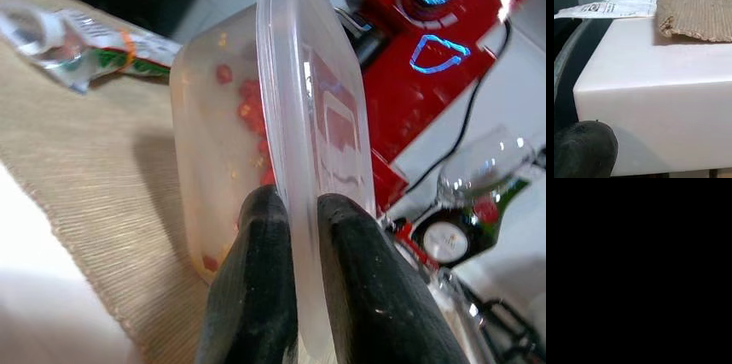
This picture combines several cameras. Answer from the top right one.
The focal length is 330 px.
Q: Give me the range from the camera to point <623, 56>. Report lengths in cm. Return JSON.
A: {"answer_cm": 13.6}
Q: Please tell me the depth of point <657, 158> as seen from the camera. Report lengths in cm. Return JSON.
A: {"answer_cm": 12.1}
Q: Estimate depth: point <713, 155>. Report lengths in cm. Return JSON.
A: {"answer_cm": 12.1}
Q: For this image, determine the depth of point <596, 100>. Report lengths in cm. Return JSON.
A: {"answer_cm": 11.0}
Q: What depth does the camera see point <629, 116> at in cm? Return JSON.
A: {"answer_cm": 11.3}
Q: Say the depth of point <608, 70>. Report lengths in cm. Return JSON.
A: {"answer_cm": 12.3}
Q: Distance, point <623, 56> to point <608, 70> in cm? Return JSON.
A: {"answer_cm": 1.5}
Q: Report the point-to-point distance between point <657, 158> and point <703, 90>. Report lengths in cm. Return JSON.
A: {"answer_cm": 3.2}
